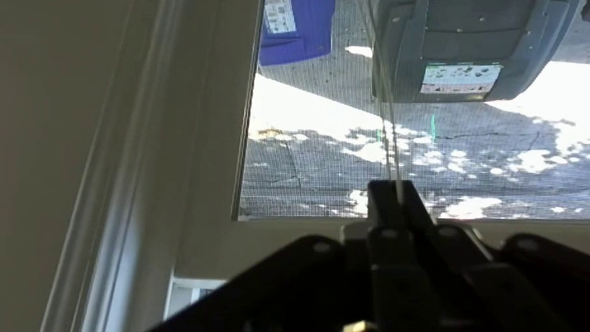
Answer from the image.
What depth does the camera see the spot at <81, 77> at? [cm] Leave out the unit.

37.0

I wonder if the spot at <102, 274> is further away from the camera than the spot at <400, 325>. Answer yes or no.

yes

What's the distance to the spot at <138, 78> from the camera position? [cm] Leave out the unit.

36.6

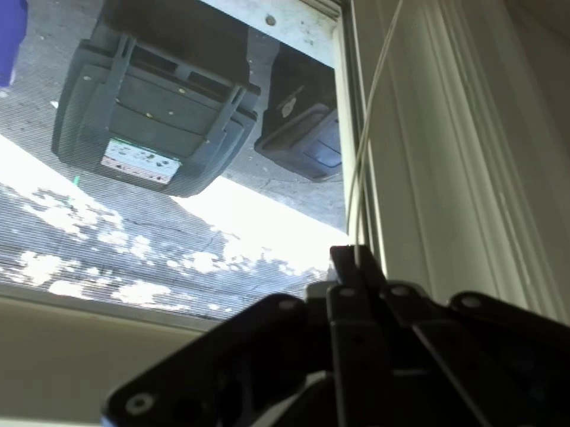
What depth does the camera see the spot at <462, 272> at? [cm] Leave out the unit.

29.7

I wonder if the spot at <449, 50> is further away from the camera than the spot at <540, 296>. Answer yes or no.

yes

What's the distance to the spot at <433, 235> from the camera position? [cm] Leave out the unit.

31.3

